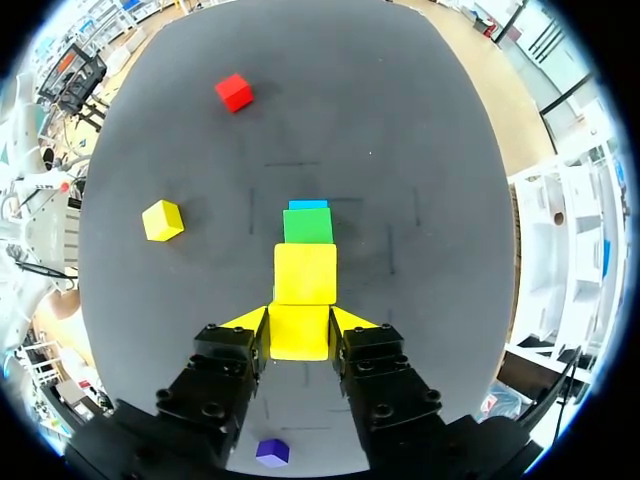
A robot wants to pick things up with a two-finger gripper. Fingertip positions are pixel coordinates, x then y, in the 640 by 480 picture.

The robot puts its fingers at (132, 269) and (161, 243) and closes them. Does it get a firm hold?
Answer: No

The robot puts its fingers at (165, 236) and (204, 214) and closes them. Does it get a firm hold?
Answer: No

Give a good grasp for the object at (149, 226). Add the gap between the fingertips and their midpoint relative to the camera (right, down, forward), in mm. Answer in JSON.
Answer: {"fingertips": [[161, 192], [180, 254]], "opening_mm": 75, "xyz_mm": [-143, -12, 186]}

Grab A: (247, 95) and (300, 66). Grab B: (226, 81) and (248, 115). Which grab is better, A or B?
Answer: B

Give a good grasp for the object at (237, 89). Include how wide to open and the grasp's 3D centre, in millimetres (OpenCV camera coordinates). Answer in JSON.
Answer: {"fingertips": [[216, 109], [255, 85]], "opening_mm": 53, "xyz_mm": [-82, -158, 198]}

